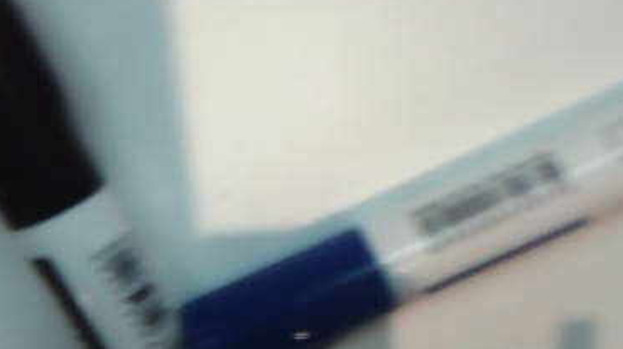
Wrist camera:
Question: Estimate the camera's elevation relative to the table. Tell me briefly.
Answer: It's 0.122 m up.

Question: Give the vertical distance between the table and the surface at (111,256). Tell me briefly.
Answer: Its height is 0.016 m.

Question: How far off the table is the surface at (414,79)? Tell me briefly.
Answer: It's 0.000 m up.

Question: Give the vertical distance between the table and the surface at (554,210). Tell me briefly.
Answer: It's 0.017 m up.

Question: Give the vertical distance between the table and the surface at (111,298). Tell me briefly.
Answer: It's 0.018 m up.

